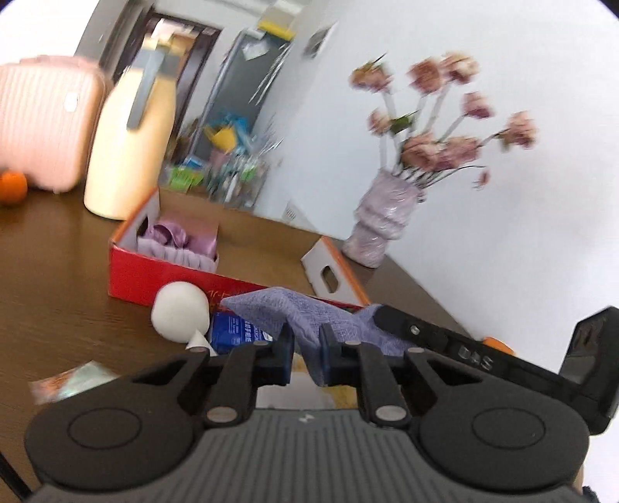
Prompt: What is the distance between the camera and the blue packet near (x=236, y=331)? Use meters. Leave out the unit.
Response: 0.30

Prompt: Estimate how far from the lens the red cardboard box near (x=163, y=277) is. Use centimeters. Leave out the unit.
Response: 28

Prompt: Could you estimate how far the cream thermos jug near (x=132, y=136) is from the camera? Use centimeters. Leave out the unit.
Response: 36

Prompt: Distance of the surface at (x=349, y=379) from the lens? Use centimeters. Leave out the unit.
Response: 9

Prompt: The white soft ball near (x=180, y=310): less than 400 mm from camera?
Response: yes

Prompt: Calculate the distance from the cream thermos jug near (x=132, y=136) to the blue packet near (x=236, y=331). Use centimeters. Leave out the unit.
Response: 34

